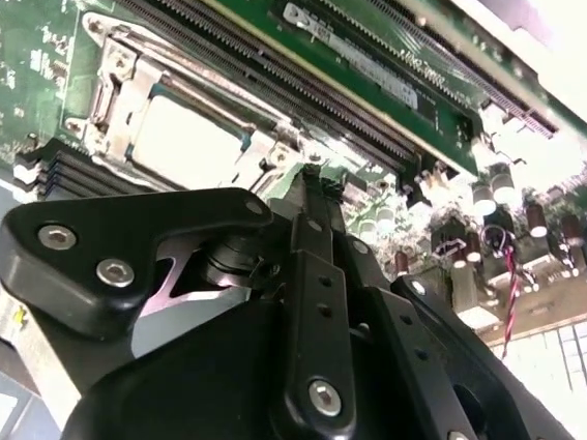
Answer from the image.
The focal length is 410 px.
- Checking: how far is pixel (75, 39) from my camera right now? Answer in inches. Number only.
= 5.9
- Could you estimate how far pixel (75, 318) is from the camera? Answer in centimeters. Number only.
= 6.8
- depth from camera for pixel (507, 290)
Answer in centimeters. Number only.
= 19.3
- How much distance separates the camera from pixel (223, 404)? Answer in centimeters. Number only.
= 6.1
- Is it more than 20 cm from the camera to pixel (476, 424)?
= no
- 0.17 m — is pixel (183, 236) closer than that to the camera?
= yes
